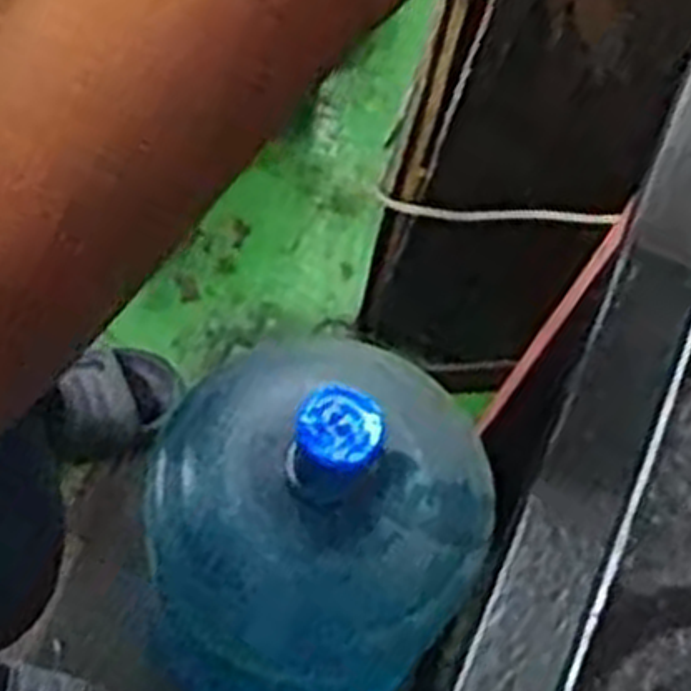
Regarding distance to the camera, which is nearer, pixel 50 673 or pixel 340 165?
pixel 50 673

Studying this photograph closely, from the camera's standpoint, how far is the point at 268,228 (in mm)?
1438

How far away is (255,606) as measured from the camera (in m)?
0.927

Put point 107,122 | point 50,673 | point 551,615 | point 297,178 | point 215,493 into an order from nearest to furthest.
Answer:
point 107,122
point 551,615
point 215,493
point 50,673
point 297,178

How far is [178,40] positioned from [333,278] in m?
1.179

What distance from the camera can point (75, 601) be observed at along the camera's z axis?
1.231 metres

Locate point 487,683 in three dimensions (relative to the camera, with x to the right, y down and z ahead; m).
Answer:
(0.034, 0.082, 0.318)

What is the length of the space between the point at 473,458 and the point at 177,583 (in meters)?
0.239

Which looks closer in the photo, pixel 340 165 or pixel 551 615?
pixel 551 615

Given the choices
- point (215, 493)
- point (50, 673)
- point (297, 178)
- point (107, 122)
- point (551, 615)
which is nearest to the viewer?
point (107, 122)

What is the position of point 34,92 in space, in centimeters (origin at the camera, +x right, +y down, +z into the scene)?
(-5.9, -4.8, 24.4)

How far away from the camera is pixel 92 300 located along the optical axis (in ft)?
0.925

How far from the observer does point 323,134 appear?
4.942 feet

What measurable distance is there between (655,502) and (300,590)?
71.8cm

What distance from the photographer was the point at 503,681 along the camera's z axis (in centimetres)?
31.9

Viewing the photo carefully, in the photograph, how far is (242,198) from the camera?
1.451m

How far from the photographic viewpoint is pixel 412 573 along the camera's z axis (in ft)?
2.988

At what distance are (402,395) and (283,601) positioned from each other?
0.582ft

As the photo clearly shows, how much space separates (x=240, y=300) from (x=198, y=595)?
1.625 feet

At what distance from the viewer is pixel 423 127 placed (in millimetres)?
1090

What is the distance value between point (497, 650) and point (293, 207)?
3.835 feet

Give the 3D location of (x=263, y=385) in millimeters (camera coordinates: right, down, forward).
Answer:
(-61, 30, 965)

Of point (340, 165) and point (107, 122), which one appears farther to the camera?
point (340, 165)
